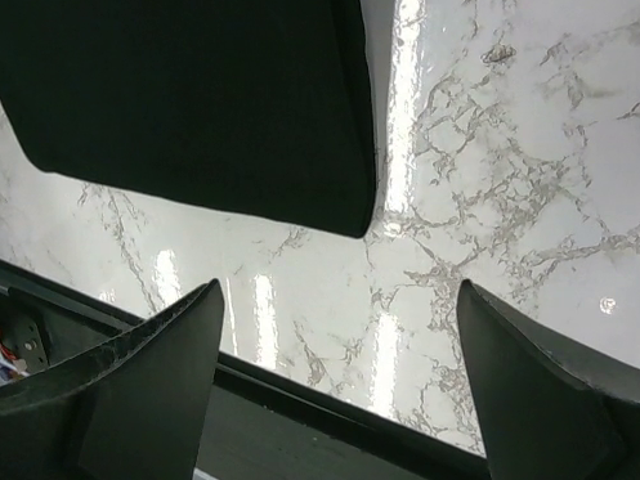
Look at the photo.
Which lies at the greater depth: the spot at pixel [620, 224] or the spot seen at [182, 59]?
Answer:
the spot seen at [182, 59]
Which is closer: the spot at pixel [178, 435], the spot at pixel [625, 305]?
Answer:
the spot at pixel [178, 435]
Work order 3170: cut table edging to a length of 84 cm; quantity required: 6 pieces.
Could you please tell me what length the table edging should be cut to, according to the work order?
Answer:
The table edging should be cut to a length of 84 cm.
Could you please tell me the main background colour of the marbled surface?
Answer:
White
Compute the depth of the spot at pixel [362, 395] in camera coordinates.
Answer:
32.8 cm
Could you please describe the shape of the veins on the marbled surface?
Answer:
Irregular and branching
What depth would a depth sensor at the camera report for the spot at pixel [280, 126]?
Answer:
26.2 cm
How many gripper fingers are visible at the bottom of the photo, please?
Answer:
Two
